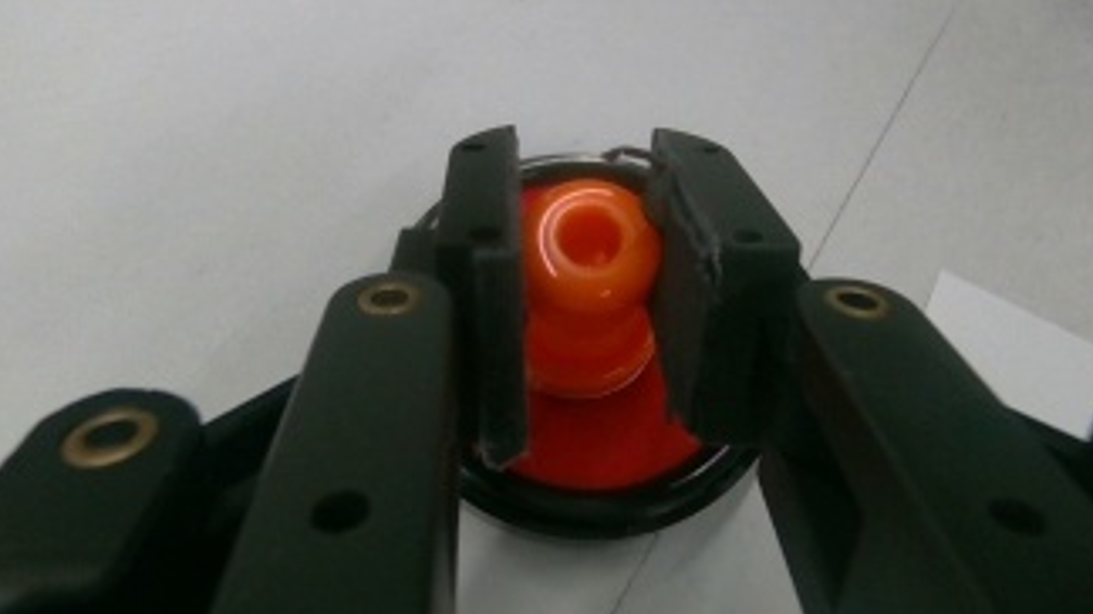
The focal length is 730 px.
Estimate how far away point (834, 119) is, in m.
0.161
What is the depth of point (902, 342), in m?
0.068
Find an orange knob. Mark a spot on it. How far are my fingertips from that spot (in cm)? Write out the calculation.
Where the fingertips would meet: at (565, 231), depth: about 10.8 cm
Orange knob: at (588, 237), depth: about 10.4 cm
Ahead = object depth - fingertip depth = 10.4 - 10.8 = -0.4 cm
Right of the fingertips: about 0.3 cm
Down from the fingertips: about 0.1 cm
Straight-line distance = sqrt(ahead^2 + right^2 + down^2) = sqrt((-0.4)^2 + 0.3^2 + 0.1^2) = 0.5 cm
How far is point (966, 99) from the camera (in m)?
0.166
